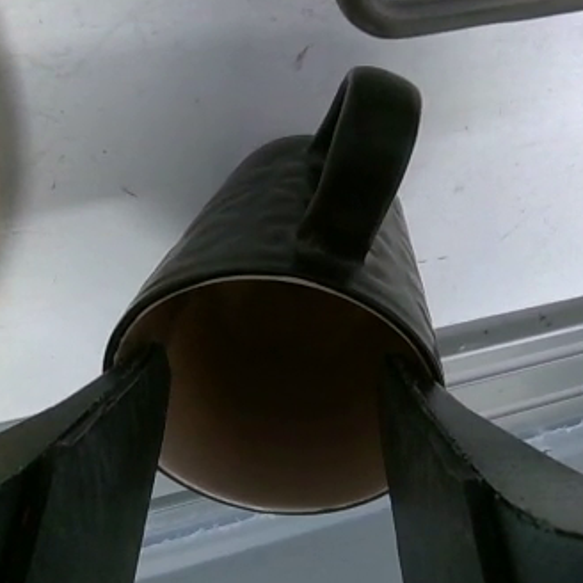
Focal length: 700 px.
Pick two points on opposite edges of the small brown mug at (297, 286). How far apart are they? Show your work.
Physical size ~ 6.2 cm
Endpoints: (195, 221), (443, 378)
Size in the image = sqrt((443 - 195)**2 + (378 - 221)**2) = 294 px
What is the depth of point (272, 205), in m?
0.148
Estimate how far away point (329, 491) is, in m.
0.163
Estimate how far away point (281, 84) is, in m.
0.187
